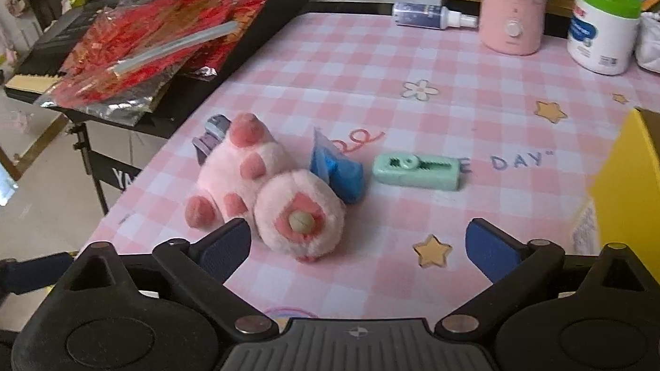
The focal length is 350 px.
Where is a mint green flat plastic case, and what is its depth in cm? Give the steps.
Location: (416, 172)
Opposite edges: (372, 166), (462, 175)
Apparent span = sqrt((462 - 372)^2 + (175 - 166)^2) = 90 px
Real span: about 7.3 cm
Distance from the camera = focal length * real span / apparent span = 350 * 7.3 / 90 = 28.4 cm
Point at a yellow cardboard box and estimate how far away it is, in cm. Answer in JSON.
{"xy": [652, 198], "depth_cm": 11.7}
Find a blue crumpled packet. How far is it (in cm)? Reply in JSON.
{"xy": [337, 172], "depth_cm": 25.8}
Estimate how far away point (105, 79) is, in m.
0.38
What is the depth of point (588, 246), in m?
0.18
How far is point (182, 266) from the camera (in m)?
0.07
